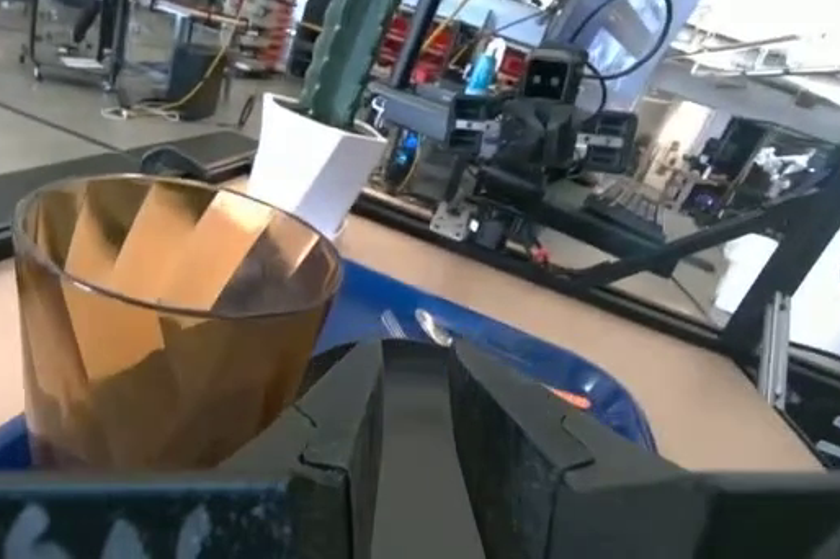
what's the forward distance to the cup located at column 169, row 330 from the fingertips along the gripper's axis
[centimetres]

1.1 cm.

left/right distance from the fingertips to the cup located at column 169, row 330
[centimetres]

5.5 cm left.

